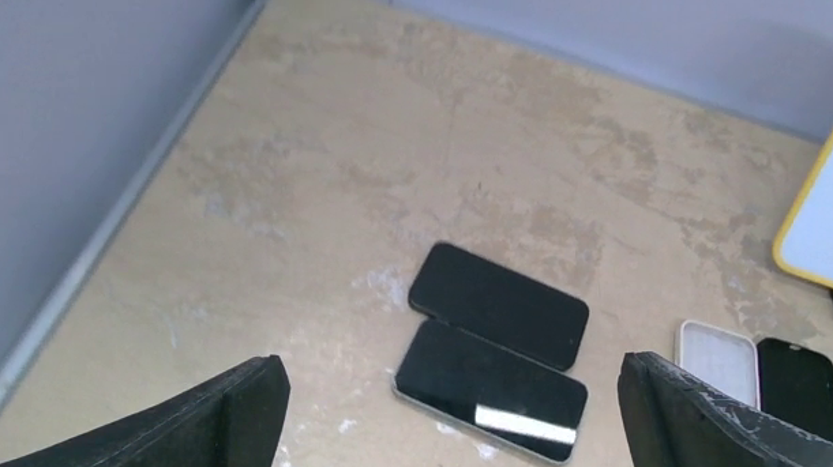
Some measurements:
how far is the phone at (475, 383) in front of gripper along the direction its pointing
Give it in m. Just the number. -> 0.156
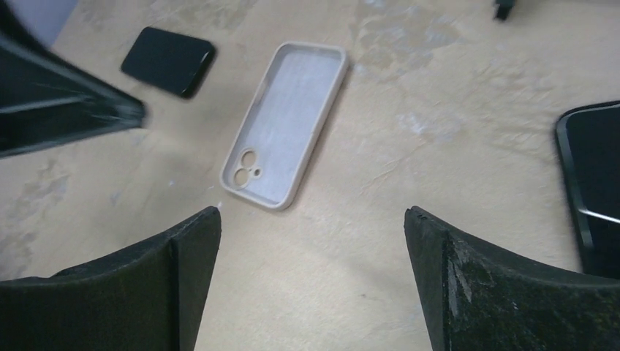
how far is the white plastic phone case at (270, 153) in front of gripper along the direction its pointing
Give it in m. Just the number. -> 0.114
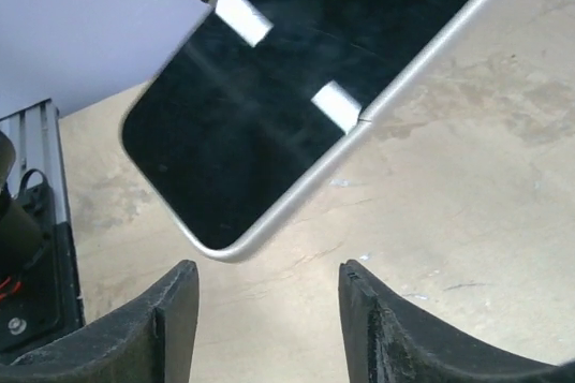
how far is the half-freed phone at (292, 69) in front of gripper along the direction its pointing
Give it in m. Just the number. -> 0.050
